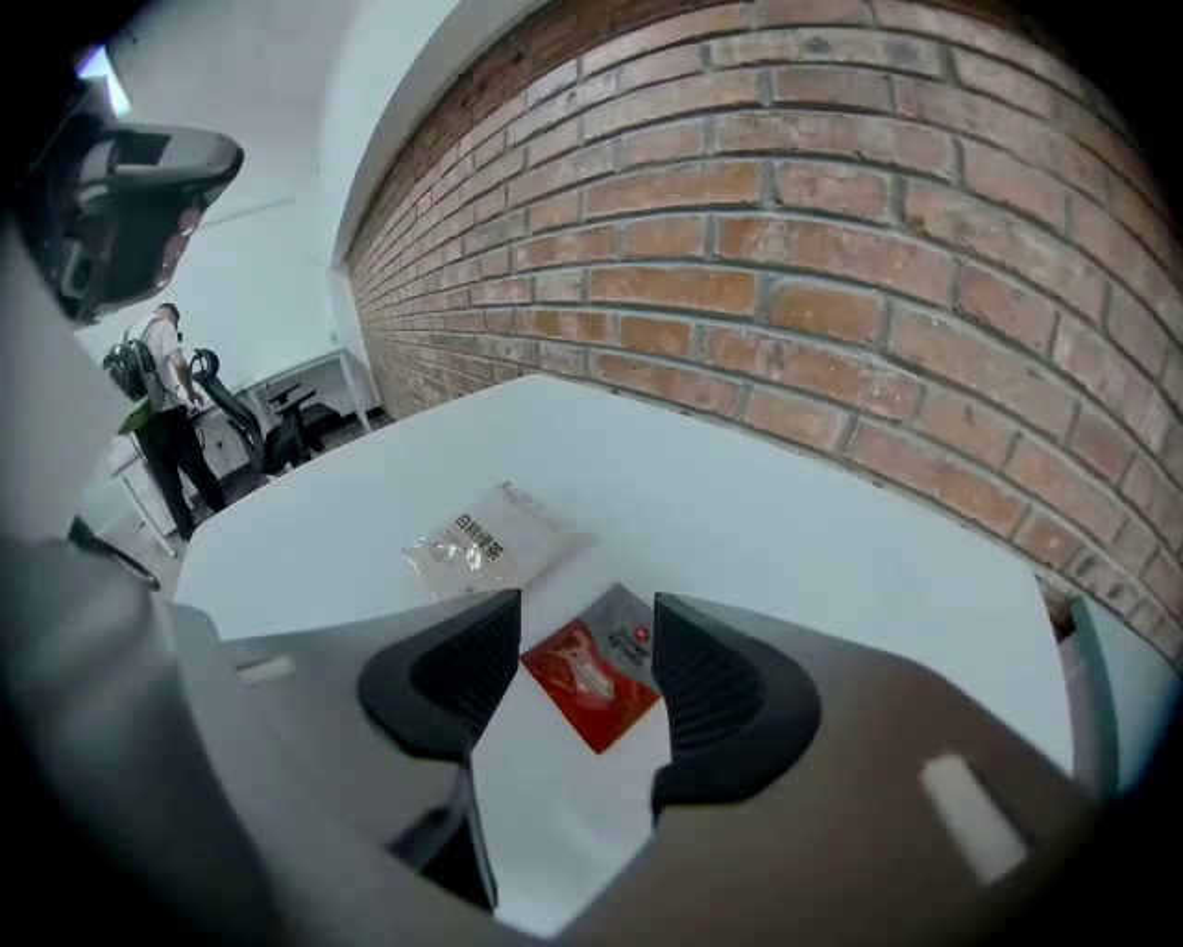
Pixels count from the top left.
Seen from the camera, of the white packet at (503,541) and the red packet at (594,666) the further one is the white packet.
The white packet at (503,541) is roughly 98 mm across.
